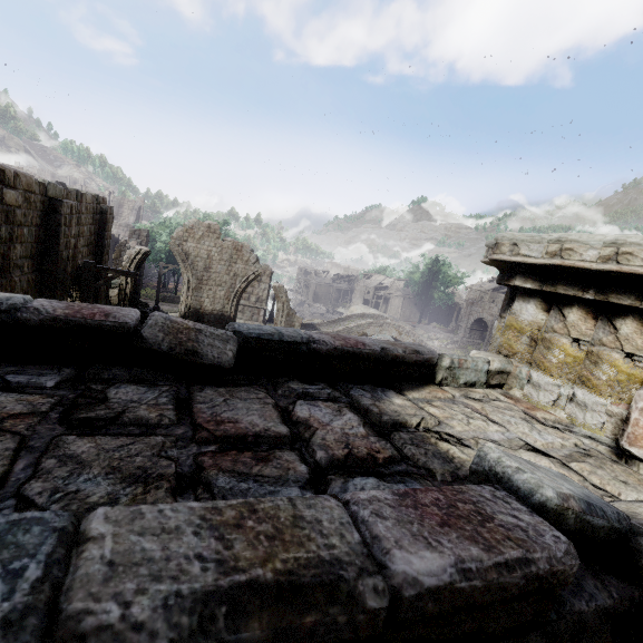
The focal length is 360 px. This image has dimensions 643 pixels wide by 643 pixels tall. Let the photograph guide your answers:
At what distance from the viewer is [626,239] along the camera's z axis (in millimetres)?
2303

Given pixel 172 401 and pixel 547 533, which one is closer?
pixel 547 533

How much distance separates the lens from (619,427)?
253 centimetres

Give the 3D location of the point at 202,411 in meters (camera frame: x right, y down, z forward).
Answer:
(-0.58, 0.44, 1.69)

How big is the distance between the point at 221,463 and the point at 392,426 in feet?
3.36

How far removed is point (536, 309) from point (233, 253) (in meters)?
20.1

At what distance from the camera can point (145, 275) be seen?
63.6 metres

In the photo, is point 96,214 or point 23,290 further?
point 96,214

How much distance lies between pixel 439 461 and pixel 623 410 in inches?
67.2

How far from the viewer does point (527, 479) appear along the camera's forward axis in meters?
1.12

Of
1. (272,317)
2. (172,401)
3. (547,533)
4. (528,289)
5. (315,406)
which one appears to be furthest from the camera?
(272,317)

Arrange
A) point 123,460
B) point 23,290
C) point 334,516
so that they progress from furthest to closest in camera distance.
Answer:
point 23,290 > point 123,460 > point 334,516

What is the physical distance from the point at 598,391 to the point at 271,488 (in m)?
2.55

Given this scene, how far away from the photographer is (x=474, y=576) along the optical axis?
75 cm

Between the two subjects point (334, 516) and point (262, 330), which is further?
point (262, 330)

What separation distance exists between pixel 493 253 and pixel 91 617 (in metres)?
3.57

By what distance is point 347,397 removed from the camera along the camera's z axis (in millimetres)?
2282

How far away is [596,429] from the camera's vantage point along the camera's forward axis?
8.60 feet

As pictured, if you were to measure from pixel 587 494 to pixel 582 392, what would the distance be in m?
1.75

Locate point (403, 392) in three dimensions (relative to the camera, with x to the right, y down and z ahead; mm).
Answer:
(597, 525, 2609)

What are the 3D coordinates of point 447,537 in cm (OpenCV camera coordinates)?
(29, 50, 82)

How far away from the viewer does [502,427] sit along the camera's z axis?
2348mm

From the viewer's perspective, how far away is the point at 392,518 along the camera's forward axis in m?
0.84
